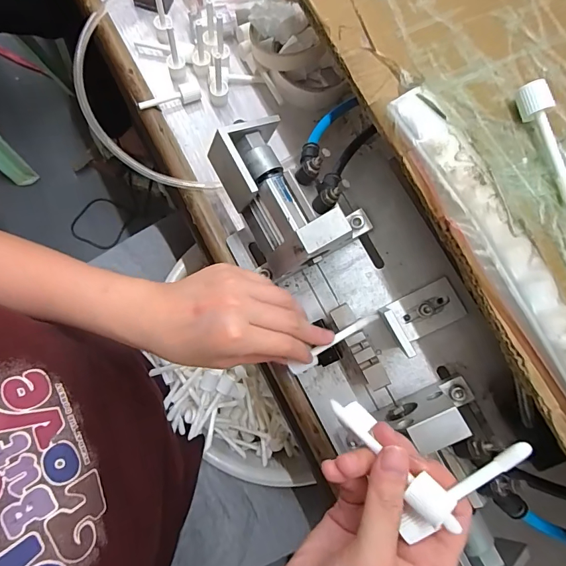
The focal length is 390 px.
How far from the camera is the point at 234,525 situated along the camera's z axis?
462 millimetres

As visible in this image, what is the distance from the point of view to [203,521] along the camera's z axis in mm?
451

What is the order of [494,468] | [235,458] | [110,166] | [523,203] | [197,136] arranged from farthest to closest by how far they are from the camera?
[110,166], [235,458], [197,136], [523,203], [494,468]

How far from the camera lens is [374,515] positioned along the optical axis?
0.678 feet

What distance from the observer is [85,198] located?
108.8 cm

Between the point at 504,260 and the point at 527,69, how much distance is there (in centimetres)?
15.1

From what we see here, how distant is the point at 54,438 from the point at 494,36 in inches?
15.57

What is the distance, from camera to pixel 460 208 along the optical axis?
24.5cm

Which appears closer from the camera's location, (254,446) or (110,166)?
(254,446)

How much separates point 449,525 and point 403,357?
0.142 metres

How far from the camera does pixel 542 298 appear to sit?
0.240 metres

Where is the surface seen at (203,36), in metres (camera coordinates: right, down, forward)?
(-0.086, -0.262, 0.402)

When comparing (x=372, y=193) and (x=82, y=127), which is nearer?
(x=372, y=193)

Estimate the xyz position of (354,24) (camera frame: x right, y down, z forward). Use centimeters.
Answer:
(5.1, -18.8, 28.3)

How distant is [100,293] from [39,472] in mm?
120

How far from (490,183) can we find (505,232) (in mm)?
33

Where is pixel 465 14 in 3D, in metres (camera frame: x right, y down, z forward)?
(0.133, -0.197, 0.291)

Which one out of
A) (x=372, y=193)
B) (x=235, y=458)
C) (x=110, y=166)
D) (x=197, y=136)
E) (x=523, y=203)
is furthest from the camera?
(x=110, y=166)

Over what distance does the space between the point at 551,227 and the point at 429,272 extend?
9.4cm

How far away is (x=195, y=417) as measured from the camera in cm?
47.0

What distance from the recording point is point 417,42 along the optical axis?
11.19 inches

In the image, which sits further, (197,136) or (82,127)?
(82,127)

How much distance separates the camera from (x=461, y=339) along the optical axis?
1.096 ft
